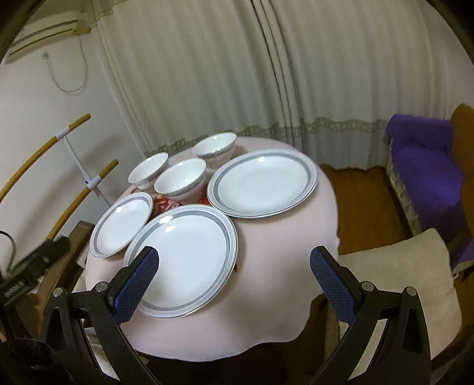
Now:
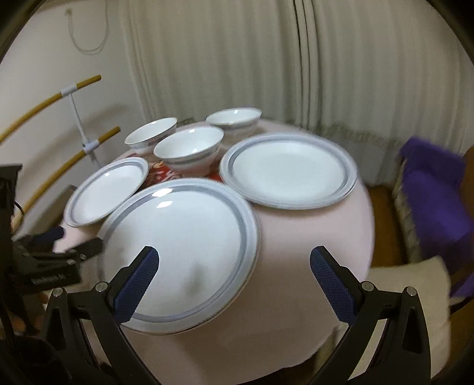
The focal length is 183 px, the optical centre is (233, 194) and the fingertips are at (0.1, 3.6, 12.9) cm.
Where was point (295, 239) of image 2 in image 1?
[270, 239]
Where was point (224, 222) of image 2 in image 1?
[214, 235]
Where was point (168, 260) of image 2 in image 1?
[177, 269]
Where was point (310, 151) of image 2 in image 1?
[280, 162]
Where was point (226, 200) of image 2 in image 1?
[213, 219]
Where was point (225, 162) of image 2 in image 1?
[210, 187]
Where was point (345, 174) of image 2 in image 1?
[308, 176]
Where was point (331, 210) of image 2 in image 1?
[298, 210]
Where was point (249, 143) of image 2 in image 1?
[229, 166]
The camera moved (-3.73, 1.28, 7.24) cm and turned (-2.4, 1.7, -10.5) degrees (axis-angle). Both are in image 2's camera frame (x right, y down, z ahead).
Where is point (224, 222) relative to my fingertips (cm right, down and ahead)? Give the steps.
Same point in image 1: (214, 235)
Lens distortion: small
Corrected for the turn = (214, 235) rotated by (2.4, -1.7, 10.5) degrees = (202, 223)
Parallax in x = 202 - 224 = -22 px
Pixels from centre = 202 - 233 = -31 px
Depth = (focal length · move right - pixels from centre · move ahead) / parallax = (183 · (-3.73) - (-31) · 7.24) / (-22) = (-682.59 - (-224.44)) / (-22) = -458.15 / (-22) = 20.8 cm
Right of the camera = (x - centre x) · depth / focal length = (224 - 233) · 20.8 / 183 = -1.0 cm
Down from the camera = (y - centre y) · depth / focal length = (222 - 194) · 20.8 / 183 = 3.2 cm
Offset = (right, down, depth) - fingertips = (-1.0, 3.2, 20.8) - (0.1, 3.6, 12.9) = (-1.1, -0.4, 7.9) cm
If I closed now, would that point be between the fingertips? no
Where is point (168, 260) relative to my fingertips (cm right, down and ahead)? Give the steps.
Same point in image 1: (177, 269)
Lens distortion: too large to triangulate
Estimated depth ≈ 18.8 cm
Right of the camera ≈ -7.4 cm
Down from the camera ≈ 7.5 cm
Offset = (right, down, depth) - fingertips = (-7.4, 7.5, 18.8) - (0.1, 3.6, 12.9) = (-7.5, 3.9, 5.9) cm
If I closed now, would that point be between the fingertips? no
